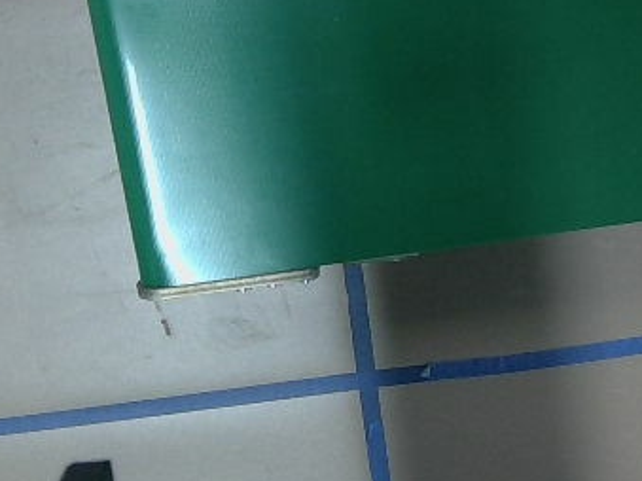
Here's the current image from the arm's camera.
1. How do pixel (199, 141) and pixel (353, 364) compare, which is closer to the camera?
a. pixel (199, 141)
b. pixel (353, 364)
a
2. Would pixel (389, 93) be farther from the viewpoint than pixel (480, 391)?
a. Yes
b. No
b
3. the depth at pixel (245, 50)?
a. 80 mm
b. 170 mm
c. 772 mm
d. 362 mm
d
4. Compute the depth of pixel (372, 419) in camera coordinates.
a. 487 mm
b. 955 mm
a
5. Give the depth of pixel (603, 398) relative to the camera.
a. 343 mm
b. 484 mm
b
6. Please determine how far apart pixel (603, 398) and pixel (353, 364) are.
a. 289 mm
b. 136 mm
b
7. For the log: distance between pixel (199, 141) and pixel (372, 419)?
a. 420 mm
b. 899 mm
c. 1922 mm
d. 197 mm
d
